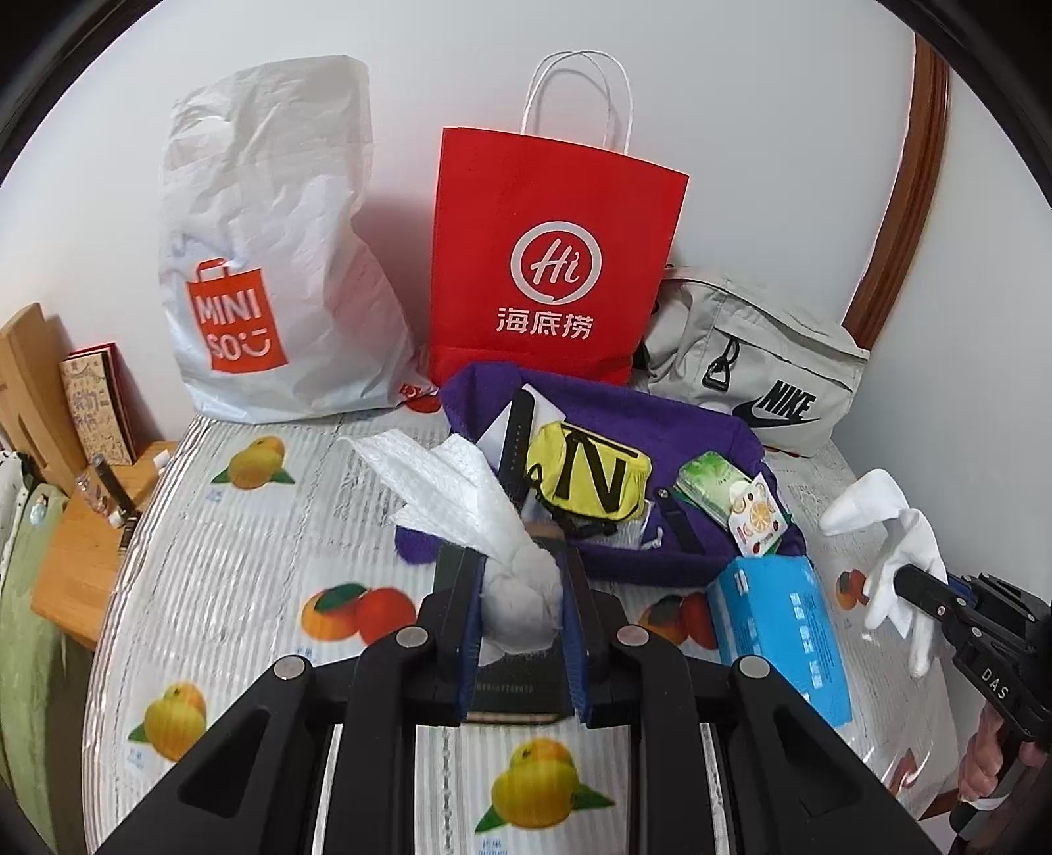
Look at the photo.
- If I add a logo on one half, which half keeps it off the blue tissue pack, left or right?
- left
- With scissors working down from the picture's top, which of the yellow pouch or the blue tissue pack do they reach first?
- the yellow pouch
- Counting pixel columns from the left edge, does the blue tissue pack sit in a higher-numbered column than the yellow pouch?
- yes
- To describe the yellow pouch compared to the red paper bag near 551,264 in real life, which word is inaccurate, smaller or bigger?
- bigger
